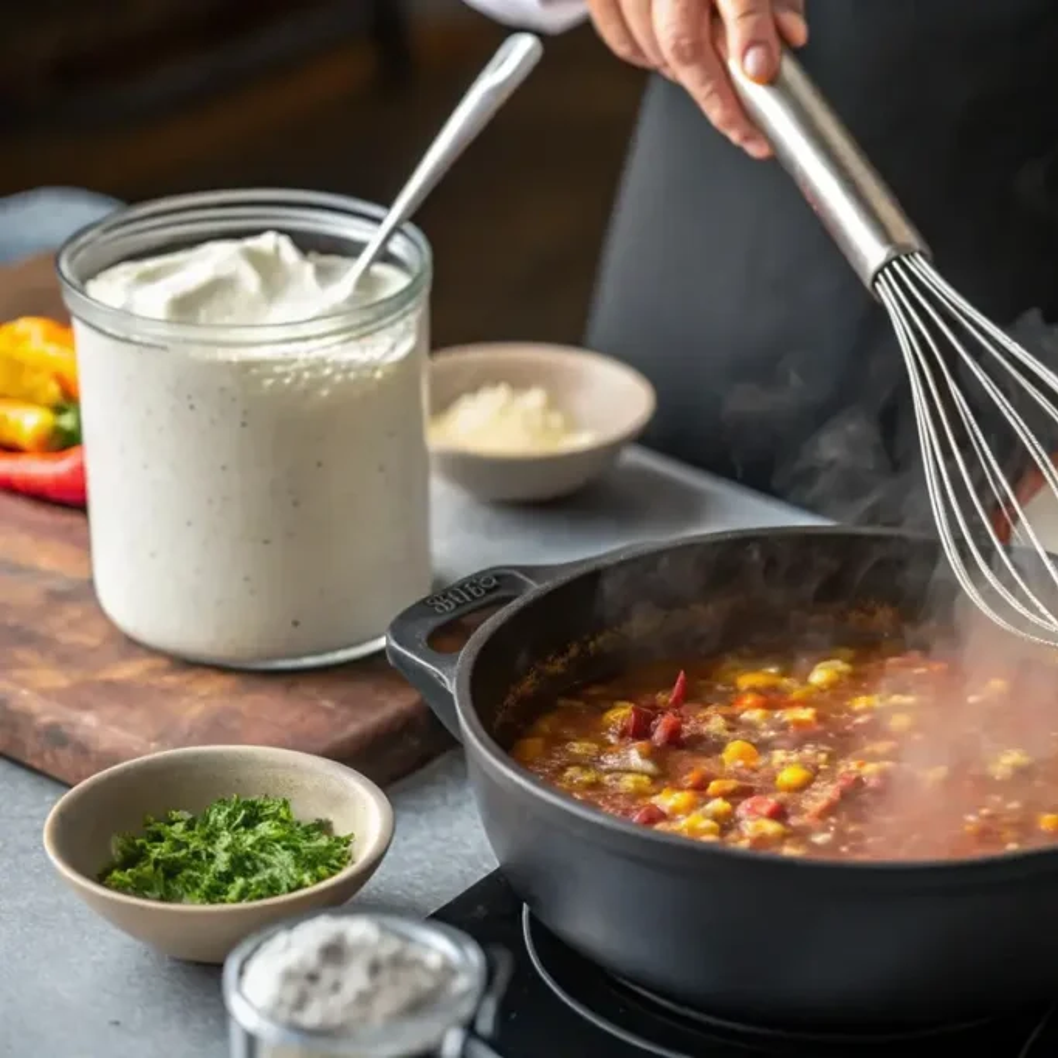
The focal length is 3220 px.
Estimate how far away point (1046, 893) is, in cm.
93.1
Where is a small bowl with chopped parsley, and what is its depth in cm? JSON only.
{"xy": [216, 845], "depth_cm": 103.8}
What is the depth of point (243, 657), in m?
1.191
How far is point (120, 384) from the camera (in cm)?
115.6
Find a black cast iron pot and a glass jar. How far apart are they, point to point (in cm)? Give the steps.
Black cast iron pot: at (793, 902), depth: about 92.3 cm
Glass jar: at (257, 443), depth: about 115.4 cm
Offset in the image plane: about 23.6 cm
Depth offset = 115.4 - 92.3 = 23.1 cm
Distance = sqrt(offset in the image plane^2 + depth offset^2) = sqrt(23.6^2 + 23.1^2) = 33.0 cm
